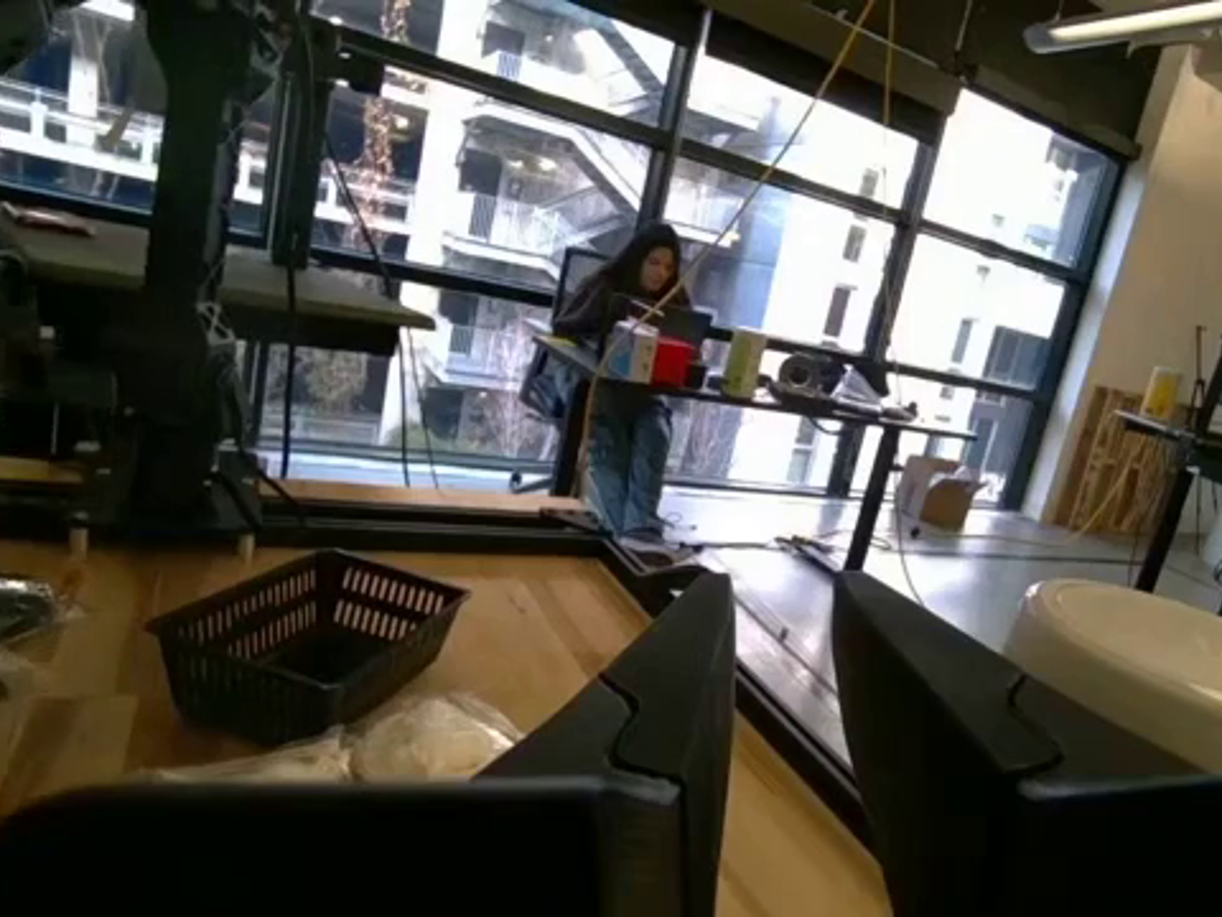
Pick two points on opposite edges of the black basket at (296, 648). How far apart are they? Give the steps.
True span: about 16.9 cm
Edges: (174, 702), (454, 586)
Span in pixels = sqrt((454 - 174)^2 + (702 - 586)^2) = 303 px
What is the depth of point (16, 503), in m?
0.584
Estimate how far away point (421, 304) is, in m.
3.299
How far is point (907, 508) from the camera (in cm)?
442.3
